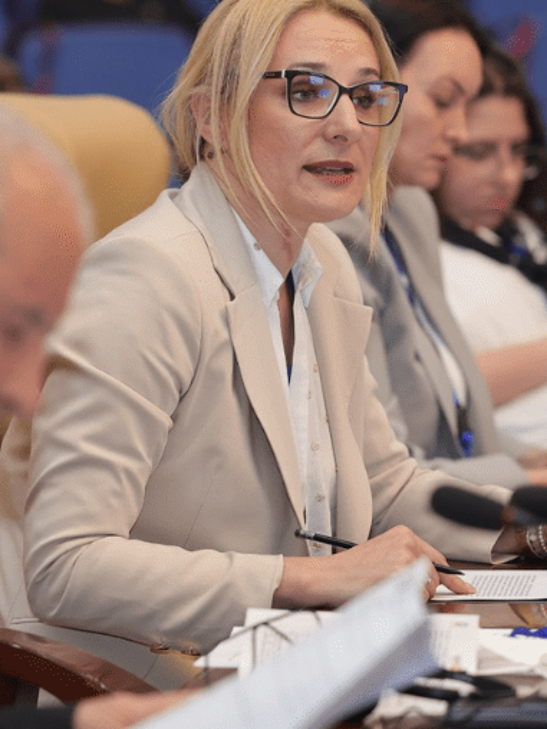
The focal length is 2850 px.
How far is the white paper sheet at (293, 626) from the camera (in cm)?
263.2
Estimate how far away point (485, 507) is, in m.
2.697
